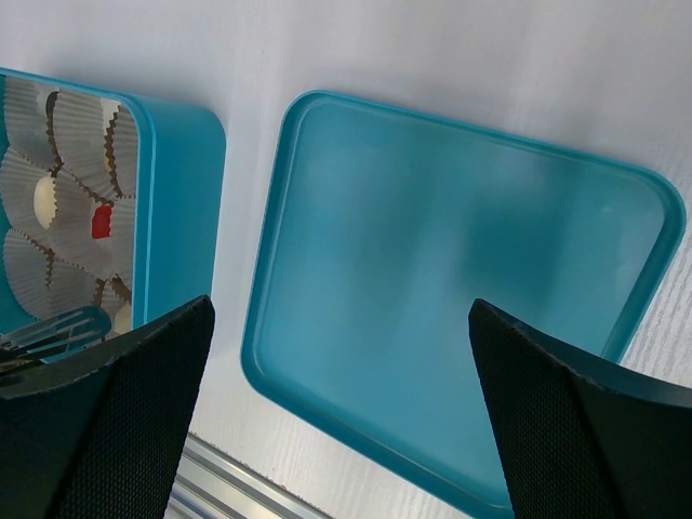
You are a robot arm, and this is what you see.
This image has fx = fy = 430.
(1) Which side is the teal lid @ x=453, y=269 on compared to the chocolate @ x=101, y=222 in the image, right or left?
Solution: Right.
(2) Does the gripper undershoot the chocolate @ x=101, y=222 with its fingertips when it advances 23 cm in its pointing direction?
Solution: No.
